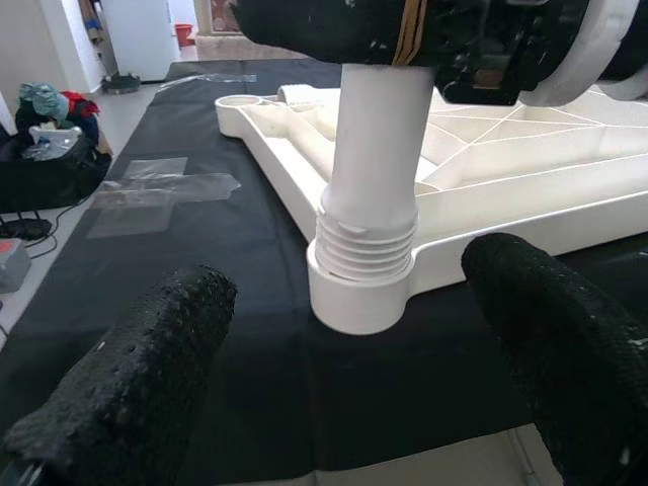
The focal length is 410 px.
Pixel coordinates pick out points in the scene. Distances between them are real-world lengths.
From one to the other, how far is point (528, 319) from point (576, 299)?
0.035 ft

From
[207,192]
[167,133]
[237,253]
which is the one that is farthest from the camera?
[167,133]

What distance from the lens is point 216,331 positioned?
90mm

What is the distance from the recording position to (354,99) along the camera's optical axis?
0.546 ft

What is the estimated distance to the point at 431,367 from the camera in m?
0.248

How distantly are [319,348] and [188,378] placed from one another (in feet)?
0.587

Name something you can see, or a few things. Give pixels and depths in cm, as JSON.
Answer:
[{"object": "threaded corner socket", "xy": [360, 286], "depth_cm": 21.3}]

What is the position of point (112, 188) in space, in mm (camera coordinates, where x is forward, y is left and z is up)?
(425, 218, 55)

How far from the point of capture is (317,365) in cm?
24.6

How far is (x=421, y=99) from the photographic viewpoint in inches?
6.42

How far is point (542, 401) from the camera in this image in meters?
0.072

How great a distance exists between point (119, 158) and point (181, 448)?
1.628 feet

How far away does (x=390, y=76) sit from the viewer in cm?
15.2

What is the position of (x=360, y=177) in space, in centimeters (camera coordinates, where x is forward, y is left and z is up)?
(18.6, -1.7, 2.9)

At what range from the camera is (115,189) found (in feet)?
1.388

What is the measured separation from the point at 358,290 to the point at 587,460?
0.156 metres

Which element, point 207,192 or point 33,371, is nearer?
point 33,371

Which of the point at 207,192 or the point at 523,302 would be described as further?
the point at 207,192
